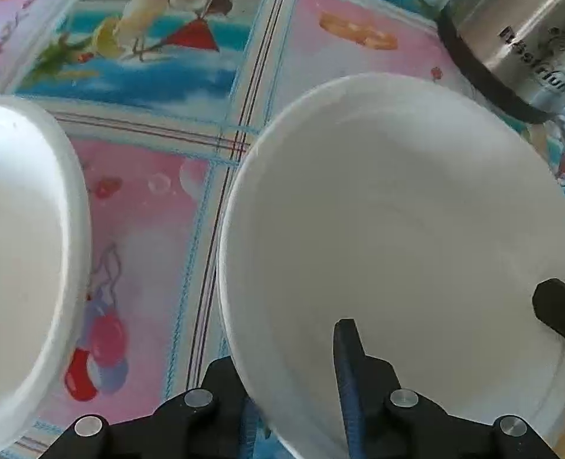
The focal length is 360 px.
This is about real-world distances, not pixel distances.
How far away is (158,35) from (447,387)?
22.7 cm

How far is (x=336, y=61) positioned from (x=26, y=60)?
185 mm

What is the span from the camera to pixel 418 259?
143 mm

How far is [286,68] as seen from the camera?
0.186 metres

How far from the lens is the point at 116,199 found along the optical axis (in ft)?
0.478

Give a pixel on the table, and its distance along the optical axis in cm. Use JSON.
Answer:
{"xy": [161, 225], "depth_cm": 14.7}

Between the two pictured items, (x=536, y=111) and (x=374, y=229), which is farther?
(x=536, y=111)

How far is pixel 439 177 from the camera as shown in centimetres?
14.2

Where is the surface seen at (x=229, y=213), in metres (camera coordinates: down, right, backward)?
(-0.004, -0.014, -0.094)

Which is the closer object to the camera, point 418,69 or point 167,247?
point 167,247

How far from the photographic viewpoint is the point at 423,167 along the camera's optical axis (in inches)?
5.54

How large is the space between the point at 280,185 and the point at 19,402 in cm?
10.4

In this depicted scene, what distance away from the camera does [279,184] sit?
0.108 m

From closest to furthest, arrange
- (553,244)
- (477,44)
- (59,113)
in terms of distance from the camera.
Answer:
(553,244) → (59,113) → (477,44)

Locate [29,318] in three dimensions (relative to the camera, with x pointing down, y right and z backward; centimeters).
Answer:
(3.5, -10.6, -12.2)

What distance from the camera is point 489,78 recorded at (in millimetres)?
204

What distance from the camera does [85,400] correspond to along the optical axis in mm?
117

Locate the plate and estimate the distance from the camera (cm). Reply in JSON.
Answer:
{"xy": [397, 237], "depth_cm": 14.3}

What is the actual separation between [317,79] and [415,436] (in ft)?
0.580
